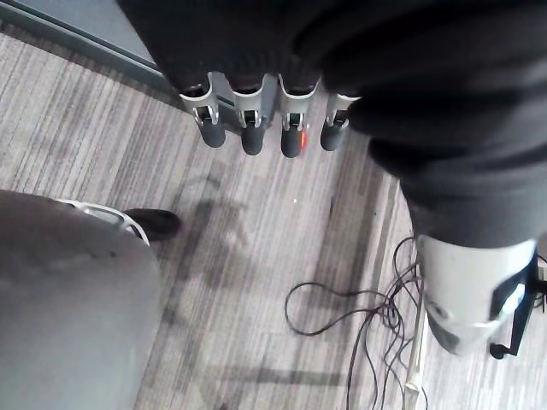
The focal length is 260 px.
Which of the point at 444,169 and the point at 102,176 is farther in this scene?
the point at 102,176

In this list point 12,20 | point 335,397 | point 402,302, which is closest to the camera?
point 12,20

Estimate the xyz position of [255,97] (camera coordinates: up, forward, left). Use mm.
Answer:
(60, 137, 14)

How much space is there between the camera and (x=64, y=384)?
100 millimetres

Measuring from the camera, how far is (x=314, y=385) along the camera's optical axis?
689 millimetres

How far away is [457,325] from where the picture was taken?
0.338 feet

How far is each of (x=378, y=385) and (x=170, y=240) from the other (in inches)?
28.14

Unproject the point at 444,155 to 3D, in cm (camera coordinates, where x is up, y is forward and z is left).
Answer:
(1.3, 6.0, -3.7)

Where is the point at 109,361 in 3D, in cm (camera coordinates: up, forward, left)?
(-7.3, 12.8, 8.5)

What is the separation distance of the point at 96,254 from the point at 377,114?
6.22 inches

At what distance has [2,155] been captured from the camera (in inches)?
17.80

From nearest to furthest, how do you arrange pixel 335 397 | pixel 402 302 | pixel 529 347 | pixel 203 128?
1. pixel 203 128
2. pixel 335 397
3. pixel 402 302
4. pixel 529 347

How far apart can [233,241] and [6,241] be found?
0.52m

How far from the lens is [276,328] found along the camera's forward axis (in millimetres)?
655

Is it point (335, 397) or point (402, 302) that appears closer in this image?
point (335, 397)

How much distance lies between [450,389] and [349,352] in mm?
455

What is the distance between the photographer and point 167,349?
0.56 metres

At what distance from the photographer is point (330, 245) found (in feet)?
2.35

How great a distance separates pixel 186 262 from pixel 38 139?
0.35 m

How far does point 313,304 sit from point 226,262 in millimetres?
262

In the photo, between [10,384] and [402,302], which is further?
[402,302]

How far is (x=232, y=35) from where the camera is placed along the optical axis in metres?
0.07

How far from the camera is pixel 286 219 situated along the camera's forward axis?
0.67 m
